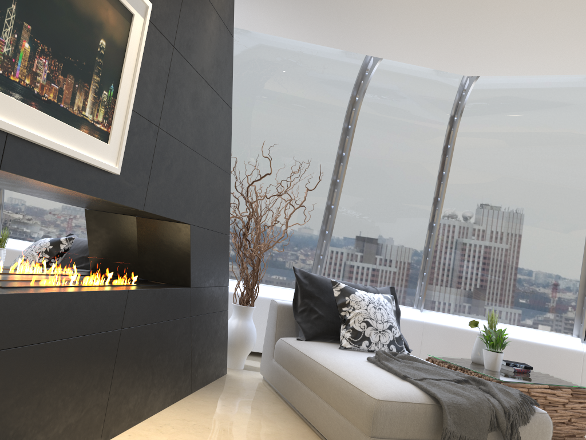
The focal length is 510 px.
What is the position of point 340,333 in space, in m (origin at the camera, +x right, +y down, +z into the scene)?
(0.36, 0.86, 3.84)

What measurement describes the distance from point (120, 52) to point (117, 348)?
139cm

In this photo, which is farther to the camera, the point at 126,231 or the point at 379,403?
the point at 126,231

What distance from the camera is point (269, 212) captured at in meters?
5.72

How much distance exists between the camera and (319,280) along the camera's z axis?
422cm

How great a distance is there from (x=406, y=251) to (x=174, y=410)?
3579mm

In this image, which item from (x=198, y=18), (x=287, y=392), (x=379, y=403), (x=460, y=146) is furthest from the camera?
(x=460, y=146)

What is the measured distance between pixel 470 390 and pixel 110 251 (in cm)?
221

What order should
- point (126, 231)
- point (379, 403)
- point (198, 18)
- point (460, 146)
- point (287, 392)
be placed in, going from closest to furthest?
1. point (379, 403)
2. point (198, 18)
3. point (126, 231)
4. point (287, 392)
5. point (460, 146)

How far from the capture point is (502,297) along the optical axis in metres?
5.70

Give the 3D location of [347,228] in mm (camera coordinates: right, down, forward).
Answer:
(623, 102, 5845)

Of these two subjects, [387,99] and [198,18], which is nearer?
[198,18]

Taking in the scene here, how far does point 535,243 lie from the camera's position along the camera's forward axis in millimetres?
5478

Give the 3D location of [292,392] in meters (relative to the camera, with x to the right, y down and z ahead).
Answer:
(-0.01, 1.22, 3.59)

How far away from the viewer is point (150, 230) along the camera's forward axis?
128 inches

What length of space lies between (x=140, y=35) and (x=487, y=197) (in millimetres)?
4424

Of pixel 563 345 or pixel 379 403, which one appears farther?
pixel 563 345

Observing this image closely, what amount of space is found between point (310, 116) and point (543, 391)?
11.2 feet

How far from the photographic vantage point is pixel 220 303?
12.9 feet

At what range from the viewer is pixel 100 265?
2539 mm

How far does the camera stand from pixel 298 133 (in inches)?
219

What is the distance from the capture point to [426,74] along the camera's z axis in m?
5.24

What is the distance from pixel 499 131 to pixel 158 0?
165 inches
